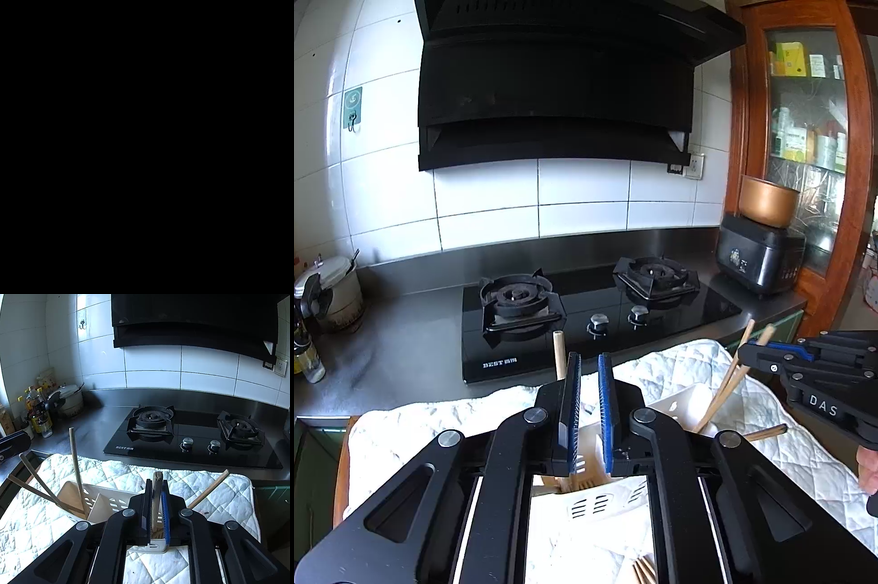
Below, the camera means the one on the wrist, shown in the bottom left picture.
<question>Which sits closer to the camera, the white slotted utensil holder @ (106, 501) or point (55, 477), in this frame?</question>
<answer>white slotted utensil holder @ (106, 501)</answer>
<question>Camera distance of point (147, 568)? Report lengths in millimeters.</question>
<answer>218</answer>
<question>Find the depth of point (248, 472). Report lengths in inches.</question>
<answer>17</answer>
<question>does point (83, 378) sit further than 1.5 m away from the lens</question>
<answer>no</answer>
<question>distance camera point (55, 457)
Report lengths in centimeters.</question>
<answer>53</answer>
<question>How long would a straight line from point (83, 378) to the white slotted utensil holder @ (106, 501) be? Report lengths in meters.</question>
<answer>0.95</answer>
